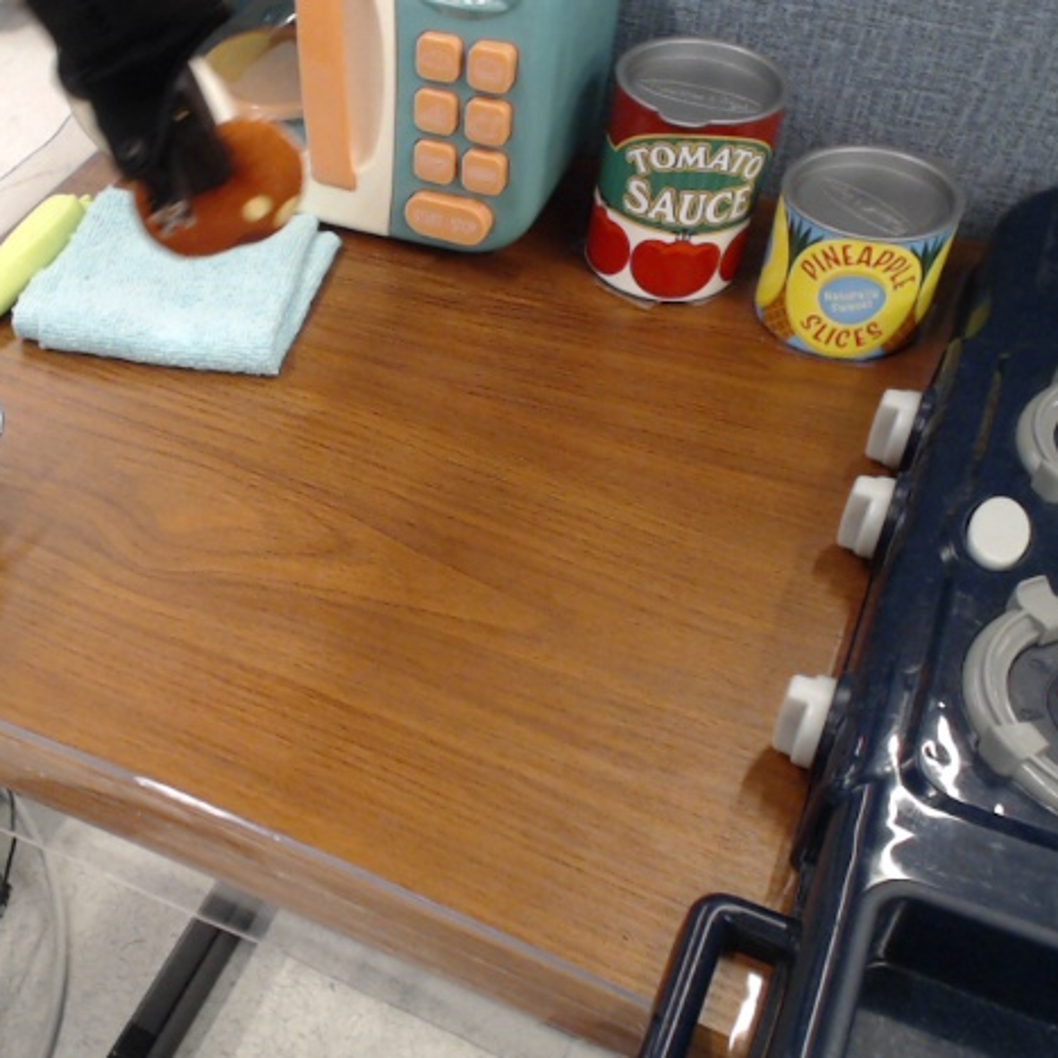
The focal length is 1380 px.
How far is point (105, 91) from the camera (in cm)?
37.3
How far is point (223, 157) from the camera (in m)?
0.411
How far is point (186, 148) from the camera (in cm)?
40.1
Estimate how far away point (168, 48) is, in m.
0.371
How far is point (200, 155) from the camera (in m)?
0.418
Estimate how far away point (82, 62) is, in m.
0.373
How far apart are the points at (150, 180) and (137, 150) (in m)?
0.010
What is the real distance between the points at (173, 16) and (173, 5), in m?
0.004
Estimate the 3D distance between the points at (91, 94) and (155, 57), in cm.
2.0
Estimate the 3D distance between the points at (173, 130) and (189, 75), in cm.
1.6
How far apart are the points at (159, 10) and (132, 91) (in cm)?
2.2
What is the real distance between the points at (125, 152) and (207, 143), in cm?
4.4
